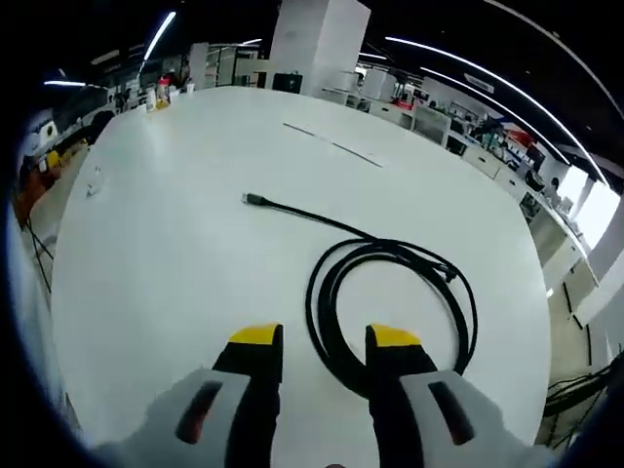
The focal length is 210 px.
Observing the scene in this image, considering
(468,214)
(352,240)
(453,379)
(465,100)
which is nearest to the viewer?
(453,379)

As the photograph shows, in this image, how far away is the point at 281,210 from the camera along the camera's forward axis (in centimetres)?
23.0

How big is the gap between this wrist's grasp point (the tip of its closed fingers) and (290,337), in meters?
0.040

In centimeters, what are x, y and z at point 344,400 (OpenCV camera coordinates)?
(1.4, 11.0, 10.6)

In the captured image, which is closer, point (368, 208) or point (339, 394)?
point (339, 394)

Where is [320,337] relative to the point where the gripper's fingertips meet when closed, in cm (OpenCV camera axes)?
(-1.4, 1.9, 1.0)

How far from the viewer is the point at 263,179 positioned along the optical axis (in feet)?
0.887

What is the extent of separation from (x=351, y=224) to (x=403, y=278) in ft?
0.279

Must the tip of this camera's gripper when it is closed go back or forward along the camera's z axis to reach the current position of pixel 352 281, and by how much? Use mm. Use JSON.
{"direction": "forward", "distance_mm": 53}

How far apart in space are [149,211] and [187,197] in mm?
57

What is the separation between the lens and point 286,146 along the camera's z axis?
0.371 meters

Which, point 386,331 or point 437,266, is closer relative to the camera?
point 386,331

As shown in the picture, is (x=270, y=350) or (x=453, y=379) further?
(x=270, y=350)

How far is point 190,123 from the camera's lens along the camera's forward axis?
17.47 inches

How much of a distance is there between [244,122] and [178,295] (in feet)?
1.656

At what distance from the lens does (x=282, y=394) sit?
10.3cm

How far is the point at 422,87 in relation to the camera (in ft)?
14.090

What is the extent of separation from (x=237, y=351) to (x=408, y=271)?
178 mm

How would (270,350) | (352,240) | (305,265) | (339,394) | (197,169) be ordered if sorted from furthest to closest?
(197,169), (352,240), (305,265), (339,394), (270,350)

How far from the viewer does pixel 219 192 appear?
234 millimetres

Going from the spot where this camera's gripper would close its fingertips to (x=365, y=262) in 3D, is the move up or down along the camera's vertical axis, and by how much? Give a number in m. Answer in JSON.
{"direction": "up", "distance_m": 0.030}

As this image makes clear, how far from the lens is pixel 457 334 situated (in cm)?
15.3

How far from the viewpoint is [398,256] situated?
20.6cm

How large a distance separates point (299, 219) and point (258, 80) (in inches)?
166.93

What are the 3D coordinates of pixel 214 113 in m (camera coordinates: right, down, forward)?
(-0.374, -0.424, 0.537)

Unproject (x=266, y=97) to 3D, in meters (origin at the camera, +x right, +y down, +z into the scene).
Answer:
(-0.305, -0.746, 0.876)

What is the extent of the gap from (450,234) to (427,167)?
286mm
